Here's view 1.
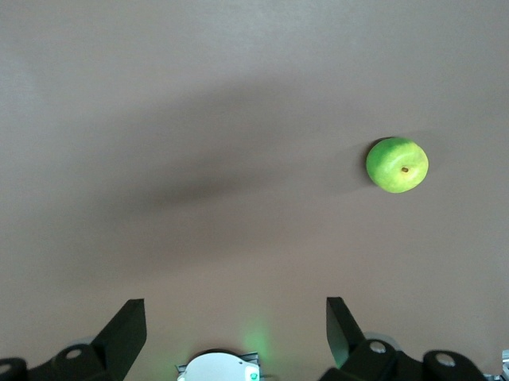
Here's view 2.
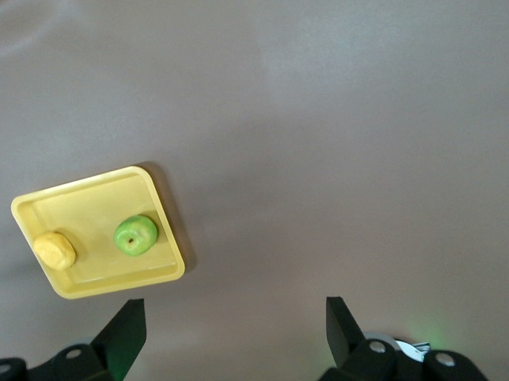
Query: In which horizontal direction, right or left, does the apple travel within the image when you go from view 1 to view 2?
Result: left
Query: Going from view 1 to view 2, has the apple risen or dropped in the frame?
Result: dropped
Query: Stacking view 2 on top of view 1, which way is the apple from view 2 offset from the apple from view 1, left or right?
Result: left
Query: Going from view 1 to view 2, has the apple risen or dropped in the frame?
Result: dropped
